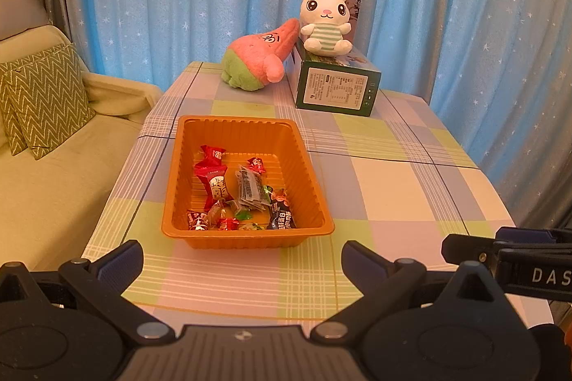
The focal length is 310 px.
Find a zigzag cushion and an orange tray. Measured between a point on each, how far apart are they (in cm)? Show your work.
Zigzag cushion: pixel (47, 95), depth ≈ 99.3 cm
Orange tray: pixel (274, 139), depth ≈ 56.7 cm
Offset in the image plane ≈ 85.5 cm
Depth offset = 99.3 − 56.7 = 42.6 cm
Straight-line distance = √(offset in the image plane² + depth offset²) = √(85.5² + 42.6²) = 95.5 cm
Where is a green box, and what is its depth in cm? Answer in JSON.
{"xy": [340, 84], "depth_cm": 68.9}
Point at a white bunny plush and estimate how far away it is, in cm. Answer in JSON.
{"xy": [324, 14], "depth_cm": 63.2}
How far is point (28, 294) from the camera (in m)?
0.064
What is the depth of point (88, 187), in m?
0.939
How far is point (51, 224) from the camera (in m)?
0.795
